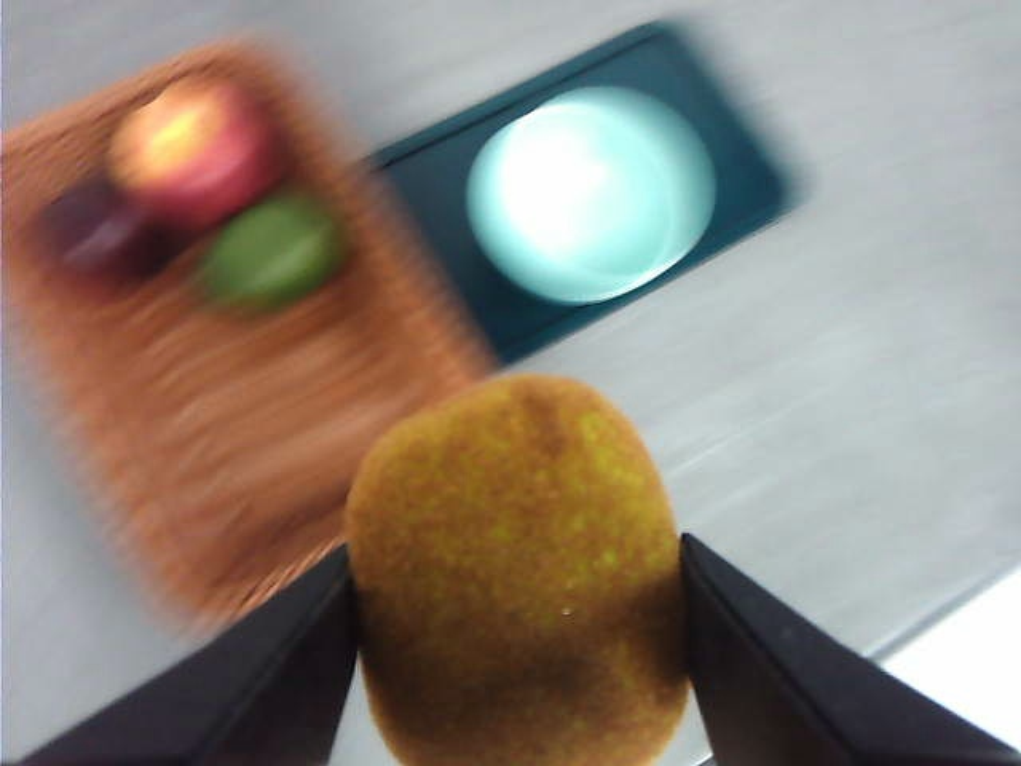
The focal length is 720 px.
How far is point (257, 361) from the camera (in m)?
0.428
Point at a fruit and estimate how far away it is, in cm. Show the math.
Pixel: (514, 580)
Opposite edges: (357, 587), (679, 563)
Span in pixels = sqrt((679 - 357)^2 + (587 - 563)^2) = 323 px
True span ≈ 4.8 cm
Depth = focal length * true span / span in pixels = 720 * 4.8 / 323 = 10.7 cm
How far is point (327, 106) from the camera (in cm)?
47.2
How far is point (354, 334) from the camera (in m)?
0.435
